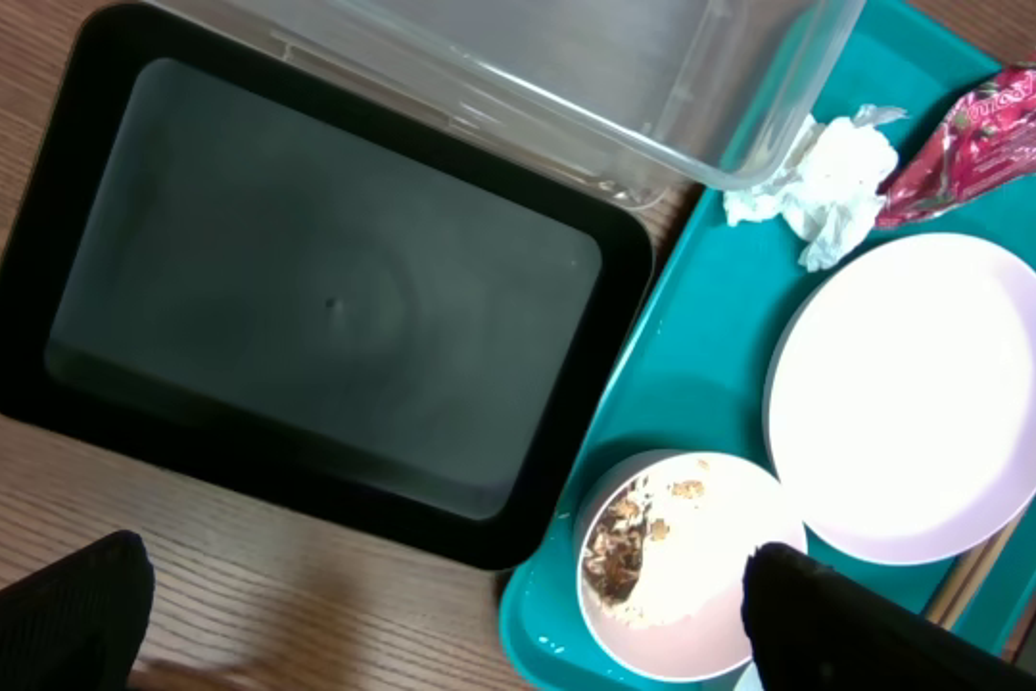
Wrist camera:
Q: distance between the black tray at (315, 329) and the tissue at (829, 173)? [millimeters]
Best guess: 271 mm.

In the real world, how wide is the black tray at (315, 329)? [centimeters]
It's about 19.6 cm across.

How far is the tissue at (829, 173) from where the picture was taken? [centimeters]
About 31.1 cm.

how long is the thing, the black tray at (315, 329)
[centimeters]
28.0 cm or so.

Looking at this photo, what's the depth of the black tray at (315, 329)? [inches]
Its depth is about 12.5 in.

